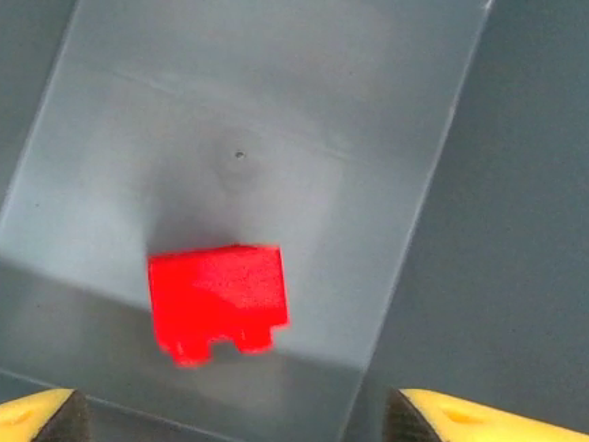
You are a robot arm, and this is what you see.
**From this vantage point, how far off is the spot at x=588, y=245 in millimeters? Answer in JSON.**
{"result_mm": 115}

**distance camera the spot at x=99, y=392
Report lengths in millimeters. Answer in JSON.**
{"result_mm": 165}

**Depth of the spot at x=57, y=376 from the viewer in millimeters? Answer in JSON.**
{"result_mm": 162}

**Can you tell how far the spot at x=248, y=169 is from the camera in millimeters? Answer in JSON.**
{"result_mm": 173}

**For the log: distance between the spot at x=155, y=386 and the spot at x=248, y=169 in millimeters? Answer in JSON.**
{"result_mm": 76}

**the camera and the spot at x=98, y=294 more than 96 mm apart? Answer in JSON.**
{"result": true}

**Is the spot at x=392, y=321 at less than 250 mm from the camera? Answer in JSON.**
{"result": true}

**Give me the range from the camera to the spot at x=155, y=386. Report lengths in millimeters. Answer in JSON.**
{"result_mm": 169}

